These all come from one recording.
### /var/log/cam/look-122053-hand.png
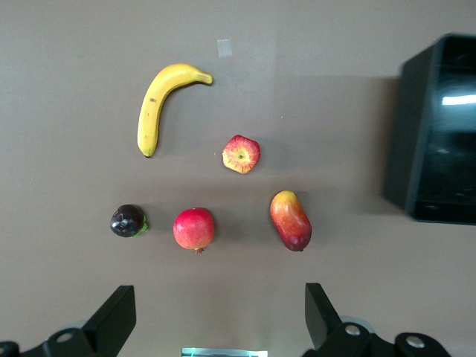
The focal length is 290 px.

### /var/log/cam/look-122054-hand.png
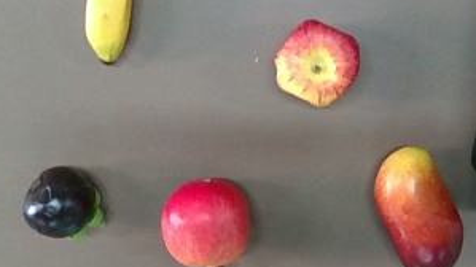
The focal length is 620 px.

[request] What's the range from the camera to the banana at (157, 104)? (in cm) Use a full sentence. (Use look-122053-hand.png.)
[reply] The distance between the lens and the banana at (157, 104) is 50.6 cm.
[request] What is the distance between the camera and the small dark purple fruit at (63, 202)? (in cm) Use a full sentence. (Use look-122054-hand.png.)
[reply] The estimated depth of the small dark purple fruit at (63, 202) from the camera is 52.8 cm.
